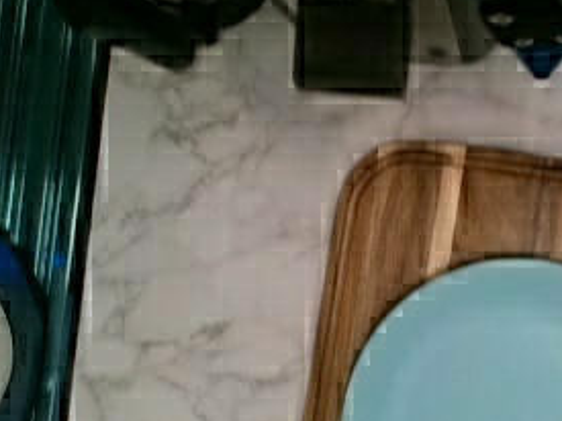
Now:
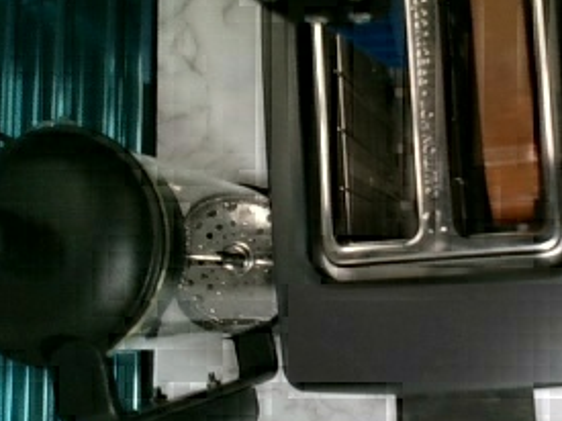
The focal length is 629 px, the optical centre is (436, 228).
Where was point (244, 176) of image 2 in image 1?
out of view
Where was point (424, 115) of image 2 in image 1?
out of view
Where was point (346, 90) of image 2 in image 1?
out of view
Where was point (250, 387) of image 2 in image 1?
[191, 35]
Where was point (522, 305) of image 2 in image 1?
out of view
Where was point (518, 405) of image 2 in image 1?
[397, 23]
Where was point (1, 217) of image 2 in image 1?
out of view
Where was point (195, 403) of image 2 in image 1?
[140, 3]
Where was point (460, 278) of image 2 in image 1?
out of view
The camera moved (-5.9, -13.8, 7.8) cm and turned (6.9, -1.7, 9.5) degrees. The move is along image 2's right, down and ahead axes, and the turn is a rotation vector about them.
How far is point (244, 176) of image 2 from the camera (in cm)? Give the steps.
Match in image 1: out of view, so can't triangulate
Depth ~ 44.4 cm
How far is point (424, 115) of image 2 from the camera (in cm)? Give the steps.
Match in image 1: out of view, so can't triangulate
Depth ~ 24.6 cm
